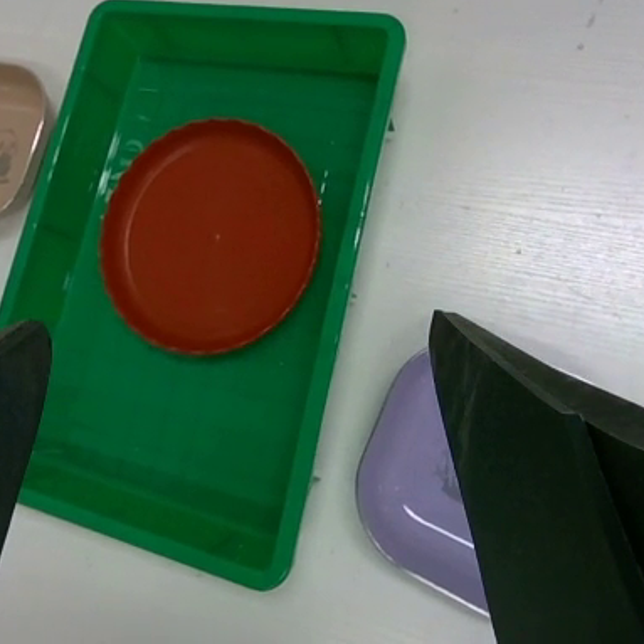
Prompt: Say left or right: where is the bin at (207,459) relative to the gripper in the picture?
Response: Left.

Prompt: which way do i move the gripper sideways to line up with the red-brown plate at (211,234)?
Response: Left.

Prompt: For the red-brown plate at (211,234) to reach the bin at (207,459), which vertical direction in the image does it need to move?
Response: Down.

